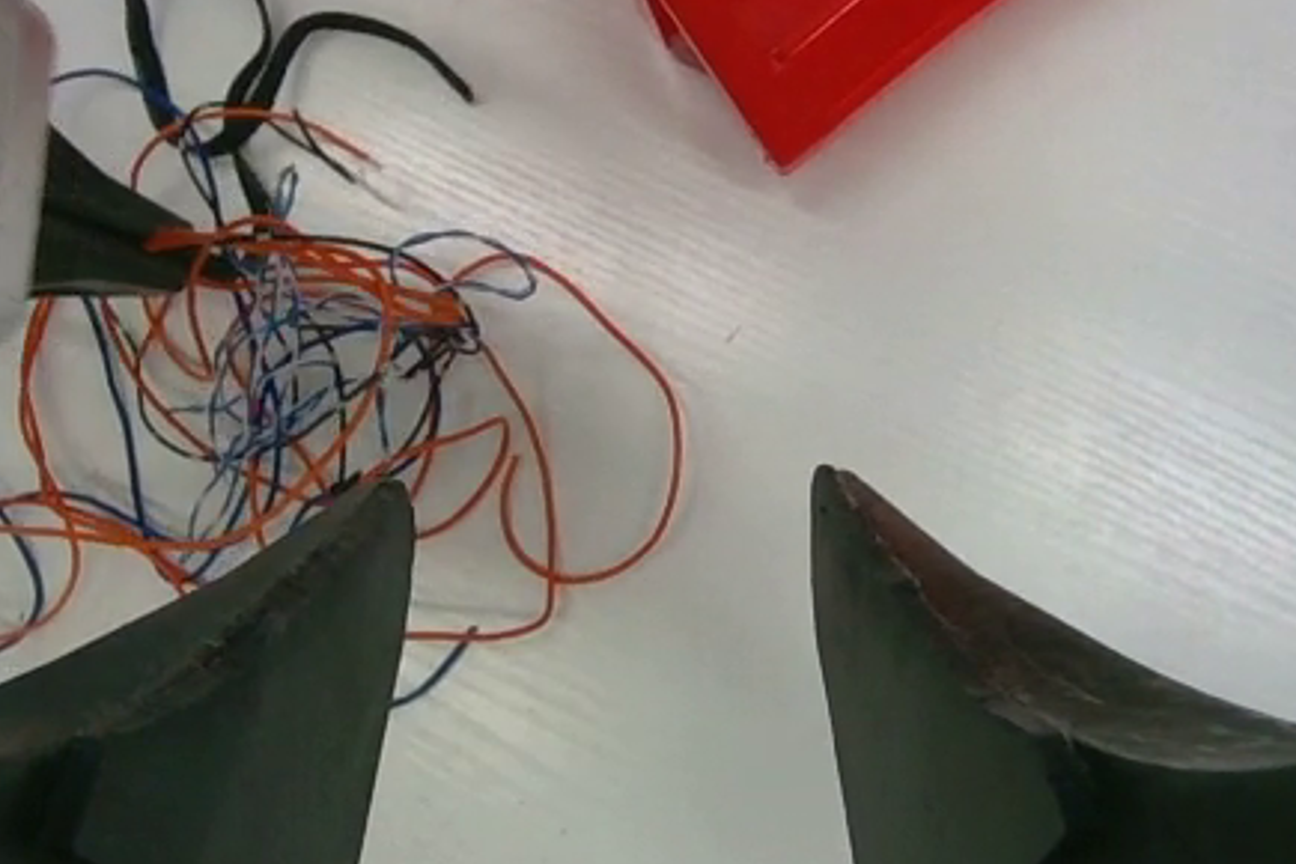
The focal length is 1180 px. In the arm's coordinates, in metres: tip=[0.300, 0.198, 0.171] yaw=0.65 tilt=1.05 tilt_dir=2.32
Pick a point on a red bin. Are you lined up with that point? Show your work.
Red bin: at (805, 28)
Going straight down, the gripper lands at: (731, 523)
Offset right in the picture ≈ 0.023 m
Offset up in the picture ≈ 0.105 m
Picture right, in the arm's axes = (cos(yaw), sin(yaw)) = (cos(0.65), sin(0.65)) = (0.796, 0.605)
Picture up, in the arm's axes = (-sin(yaw), cos(yaw)) = (-0.605, 0.796)
Move = offset right × picture right + offset up × picture up = 0.023 × (0.796, 0.605) + 0.105 × (-0.605, 0.796) = (-0.045, 0.097) m
Target = tip + move = (0.300, 0.198) + (-0.045, 0.097) = (0.255, 0.295) m
Distance to move = √((-0.045)² + 0.097²) = 0.107 m
Lined up (within 0.02 m)? 0.107 ≥ 0.02, so no
